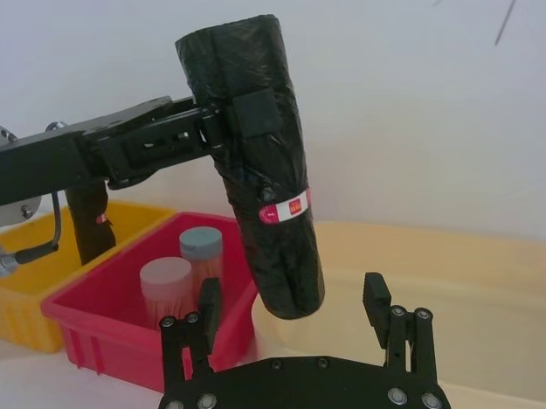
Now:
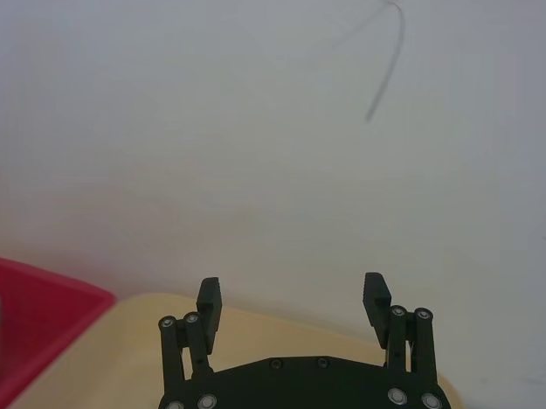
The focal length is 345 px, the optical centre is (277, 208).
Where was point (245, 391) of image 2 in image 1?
on the gripper
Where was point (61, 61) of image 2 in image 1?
hidden
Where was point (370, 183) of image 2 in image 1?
[525, 115]
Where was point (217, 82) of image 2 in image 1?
[382, 56]
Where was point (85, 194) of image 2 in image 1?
hidden
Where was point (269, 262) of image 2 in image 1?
[430, 202]
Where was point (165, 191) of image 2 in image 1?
[337, 154]
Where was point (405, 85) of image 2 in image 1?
out of view
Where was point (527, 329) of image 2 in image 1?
out of view
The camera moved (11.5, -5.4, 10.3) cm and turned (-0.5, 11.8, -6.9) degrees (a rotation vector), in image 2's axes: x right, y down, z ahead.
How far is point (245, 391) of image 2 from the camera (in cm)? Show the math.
Match in image 1: it moves with the camera, so can't triangulate
Estimated depth ≈ 10.2 cm
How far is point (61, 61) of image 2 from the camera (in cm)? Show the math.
Match in image 1: hidden, so can't triangulate
Estimated depth ≈ 33.3 cm
